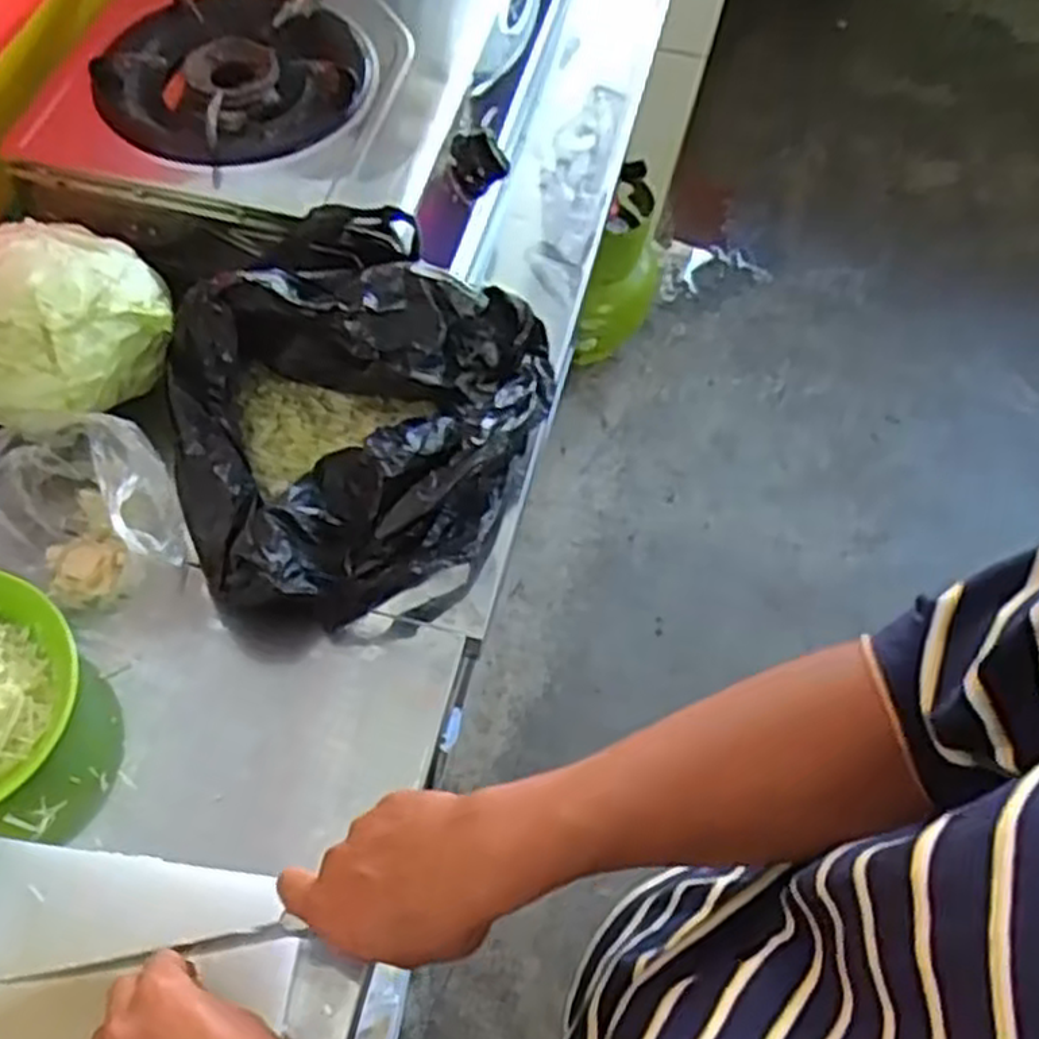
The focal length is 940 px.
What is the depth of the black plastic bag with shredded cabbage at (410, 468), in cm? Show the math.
Endpoints: (337, 207), (337, 631)
True span ~ 30.0 cm
Span in the image = 631 - 207 = 424 px
Depth = focal length * true span / span in the image = 940 * 30.0 / 424 = 66.5 cm
